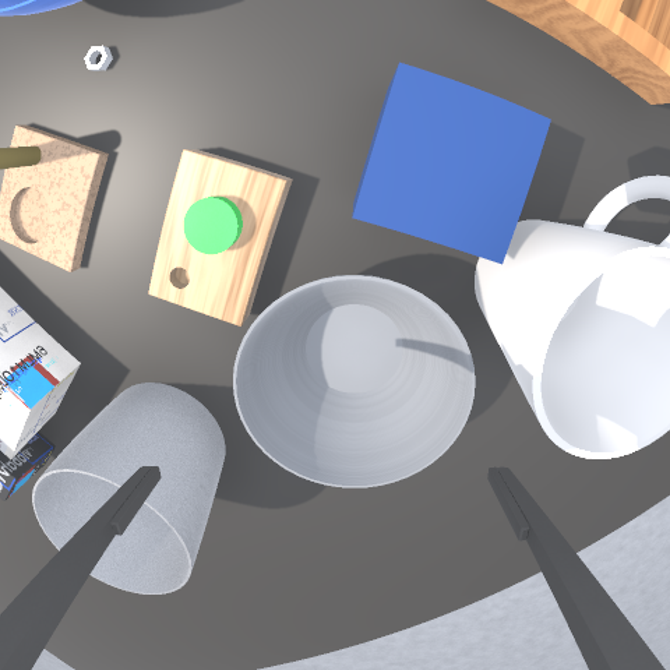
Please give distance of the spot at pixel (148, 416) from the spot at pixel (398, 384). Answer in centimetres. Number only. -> 13.5
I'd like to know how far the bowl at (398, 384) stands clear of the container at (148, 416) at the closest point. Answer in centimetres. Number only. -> 4.0
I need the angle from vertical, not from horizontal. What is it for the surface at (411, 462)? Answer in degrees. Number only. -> 15
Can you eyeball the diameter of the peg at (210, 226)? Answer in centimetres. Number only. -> 2.6
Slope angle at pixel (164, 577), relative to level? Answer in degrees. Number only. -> 89
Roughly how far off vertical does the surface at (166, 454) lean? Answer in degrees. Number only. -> 2
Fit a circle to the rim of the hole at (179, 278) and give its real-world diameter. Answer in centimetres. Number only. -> 1.1
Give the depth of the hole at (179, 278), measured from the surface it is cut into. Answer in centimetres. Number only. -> 0.9
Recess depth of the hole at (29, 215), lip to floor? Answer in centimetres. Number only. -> 0.6
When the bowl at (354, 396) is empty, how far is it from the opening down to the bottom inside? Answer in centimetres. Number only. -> 4.8
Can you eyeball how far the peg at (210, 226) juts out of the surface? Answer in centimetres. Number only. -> 0.9
